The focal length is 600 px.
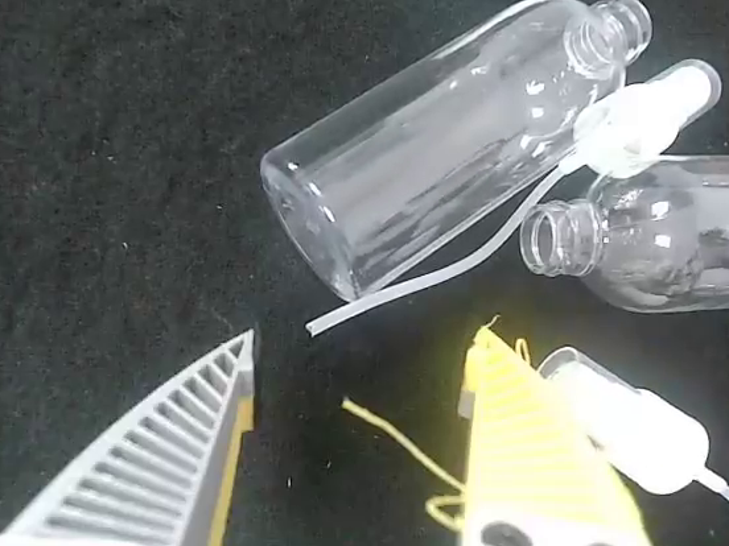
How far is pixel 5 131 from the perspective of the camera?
0.151 m

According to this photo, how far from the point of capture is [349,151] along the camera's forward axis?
0.133m

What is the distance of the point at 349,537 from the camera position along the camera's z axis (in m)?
0.154

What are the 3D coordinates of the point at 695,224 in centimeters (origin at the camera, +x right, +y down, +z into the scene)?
(7.9, -1.2, 14.9)

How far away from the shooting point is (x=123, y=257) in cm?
15.3

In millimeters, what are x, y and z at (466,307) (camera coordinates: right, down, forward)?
(29, 10, 171)

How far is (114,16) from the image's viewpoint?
0.531ft

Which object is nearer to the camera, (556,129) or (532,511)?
(532,511)

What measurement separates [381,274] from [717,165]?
9.0cm

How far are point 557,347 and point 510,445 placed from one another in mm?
81

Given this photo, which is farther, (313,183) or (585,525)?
(313,183)

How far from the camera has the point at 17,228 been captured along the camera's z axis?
0.485 feet

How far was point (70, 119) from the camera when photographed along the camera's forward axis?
0.155 m

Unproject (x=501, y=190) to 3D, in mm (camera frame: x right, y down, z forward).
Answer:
(34, -21, 151)

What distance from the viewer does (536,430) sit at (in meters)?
0.102

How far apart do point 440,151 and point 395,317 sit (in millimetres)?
49

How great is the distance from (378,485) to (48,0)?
0.158 m

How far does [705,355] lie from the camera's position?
0.605 ft

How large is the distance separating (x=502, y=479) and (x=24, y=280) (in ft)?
0.401

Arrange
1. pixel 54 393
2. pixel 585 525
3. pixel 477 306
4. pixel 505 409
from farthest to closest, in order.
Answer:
pixel 477 306 > pixel 54 393 > pixel 505 409 > pixel 585 525

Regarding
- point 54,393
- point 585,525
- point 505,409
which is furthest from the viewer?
point 54,393

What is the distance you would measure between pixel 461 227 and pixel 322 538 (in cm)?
8.6

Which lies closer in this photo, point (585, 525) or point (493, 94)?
point (585, 525)
